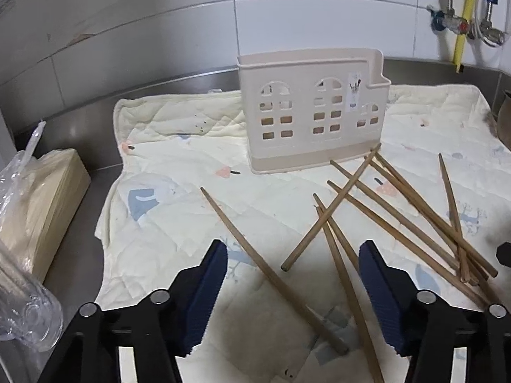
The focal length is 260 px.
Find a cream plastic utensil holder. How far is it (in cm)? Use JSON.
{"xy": [312, 106], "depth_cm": 29.5}
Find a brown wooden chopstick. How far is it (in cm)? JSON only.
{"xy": [284, 290], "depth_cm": 20.8}
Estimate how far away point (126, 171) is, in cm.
33.1
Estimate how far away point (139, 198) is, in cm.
28.3
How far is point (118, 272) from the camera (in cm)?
21.2
